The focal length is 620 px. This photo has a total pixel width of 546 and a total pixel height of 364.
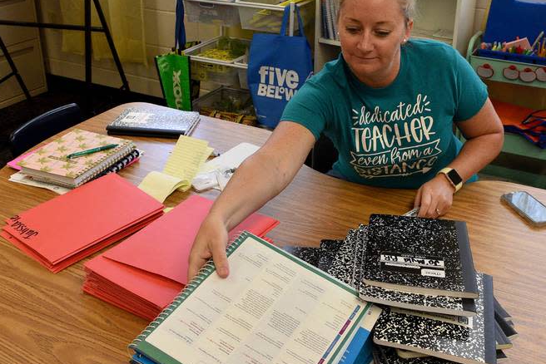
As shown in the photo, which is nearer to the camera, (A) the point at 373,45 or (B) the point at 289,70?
(A) the point at 373,45

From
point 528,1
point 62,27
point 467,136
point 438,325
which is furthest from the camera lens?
point 62,27

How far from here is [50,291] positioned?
4.28 feet

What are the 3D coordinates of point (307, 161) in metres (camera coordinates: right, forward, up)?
(0.12, 2.16, 0.07)

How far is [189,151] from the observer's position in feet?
5.87

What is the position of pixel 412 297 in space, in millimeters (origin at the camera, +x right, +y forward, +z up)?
(230, 1024, -189)

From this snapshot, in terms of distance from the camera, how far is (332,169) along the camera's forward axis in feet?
6.15

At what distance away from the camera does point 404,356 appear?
39.4 inches

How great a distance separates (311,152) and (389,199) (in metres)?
0.48

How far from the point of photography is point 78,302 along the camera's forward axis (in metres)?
1.27

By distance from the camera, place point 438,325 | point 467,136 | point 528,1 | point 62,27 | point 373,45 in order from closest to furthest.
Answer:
point 438,325 < point 373,45 < point 467,136 < point 528,1 < point 62,27

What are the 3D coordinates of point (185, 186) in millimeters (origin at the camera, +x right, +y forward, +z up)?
(-231, 1642, -11)

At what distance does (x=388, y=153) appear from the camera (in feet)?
5.30

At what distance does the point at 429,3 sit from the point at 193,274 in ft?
7.54

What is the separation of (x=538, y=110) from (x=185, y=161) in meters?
1.79

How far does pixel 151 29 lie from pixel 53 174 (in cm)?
246

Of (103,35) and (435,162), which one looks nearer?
(435,162)

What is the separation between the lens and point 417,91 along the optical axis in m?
1.58

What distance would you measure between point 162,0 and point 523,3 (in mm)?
2182

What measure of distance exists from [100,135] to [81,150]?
13cm

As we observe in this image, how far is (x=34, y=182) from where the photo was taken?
171 cm

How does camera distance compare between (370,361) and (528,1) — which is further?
(528,1)

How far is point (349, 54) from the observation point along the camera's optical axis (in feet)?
4.91
